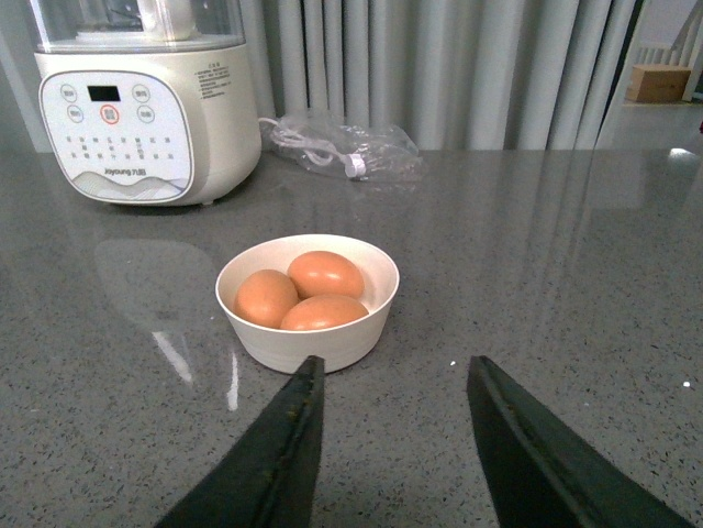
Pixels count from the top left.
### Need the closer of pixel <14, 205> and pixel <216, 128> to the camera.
Pixel <216, 128>.

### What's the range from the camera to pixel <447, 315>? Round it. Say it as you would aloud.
Thirty-two centimetres.

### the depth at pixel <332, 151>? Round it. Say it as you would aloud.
Sixty-one centimetres.

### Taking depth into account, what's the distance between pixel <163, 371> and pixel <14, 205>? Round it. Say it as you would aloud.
Forty-one centimetres.

